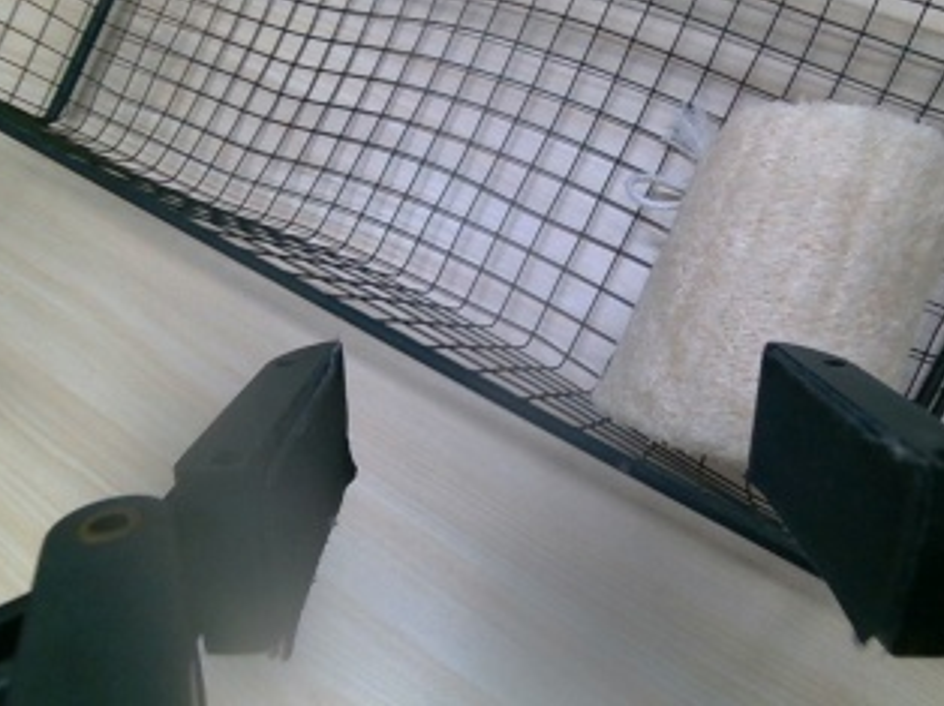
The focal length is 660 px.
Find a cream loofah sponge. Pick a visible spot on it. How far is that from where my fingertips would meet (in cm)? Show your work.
Where the fingertips would meet: at (543, 383), depth ~ 11.2 cm
Cream loofah sponge: at (801, 259), depth ~ 13.1 cm
Ahead = object depth - fingertip depth = 13.1 - 11.2 = 1.9 cm
Right of the fingertips ~ 5.3 cm
Down from the fingertips ~ -2.4 cm
Distance = sqrt(ahead**2 + right**2 + down**2) = sqrt(1.9**2 + 5.3**2 + (-2.4)**2) = 6.1 cm
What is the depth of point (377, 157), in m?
0.243
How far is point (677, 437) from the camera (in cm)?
13.3
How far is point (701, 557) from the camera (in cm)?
18.9
